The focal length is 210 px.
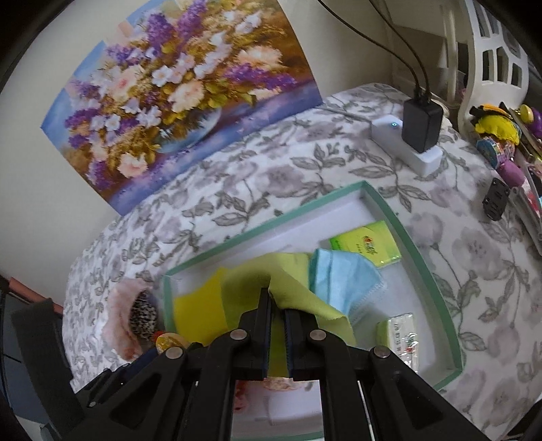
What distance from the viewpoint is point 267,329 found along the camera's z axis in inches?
3.17

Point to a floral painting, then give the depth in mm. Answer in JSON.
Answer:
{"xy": [176, 112], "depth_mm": 325}

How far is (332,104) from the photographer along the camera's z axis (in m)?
0.358

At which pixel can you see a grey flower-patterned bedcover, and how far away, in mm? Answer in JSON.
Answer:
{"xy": [257, 176], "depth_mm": 321}

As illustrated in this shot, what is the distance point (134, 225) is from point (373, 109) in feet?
1.911

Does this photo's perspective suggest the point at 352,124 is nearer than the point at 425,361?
No

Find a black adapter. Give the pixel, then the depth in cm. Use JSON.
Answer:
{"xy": [422, 124], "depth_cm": 16.9}

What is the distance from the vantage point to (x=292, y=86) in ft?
1.083

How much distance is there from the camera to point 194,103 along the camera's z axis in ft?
1.055

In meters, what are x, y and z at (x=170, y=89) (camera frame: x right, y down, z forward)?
(-0.199, -0.286, 0.284)

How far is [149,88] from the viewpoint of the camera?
267mm

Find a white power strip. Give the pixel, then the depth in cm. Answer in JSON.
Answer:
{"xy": [412, 151], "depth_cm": 21.3}

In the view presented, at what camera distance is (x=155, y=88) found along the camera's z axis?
0.273m

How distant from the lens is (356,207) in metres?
0.236

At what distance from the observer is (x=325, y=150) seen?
0.298 metres

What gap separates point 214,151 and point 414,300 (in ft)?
1.444

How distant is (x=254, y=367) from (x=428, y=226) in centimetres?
23.3

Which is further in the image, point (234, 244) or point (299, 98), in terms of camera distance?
point (299, 98)

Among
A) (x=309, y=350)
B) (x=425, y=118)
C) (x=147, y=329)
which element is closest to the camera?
(x=309, y=350)

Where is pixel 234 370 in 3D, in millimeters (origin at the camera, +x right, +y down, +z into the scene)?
(-14, 47, 64)

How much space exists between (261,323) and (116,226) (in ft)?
1.953
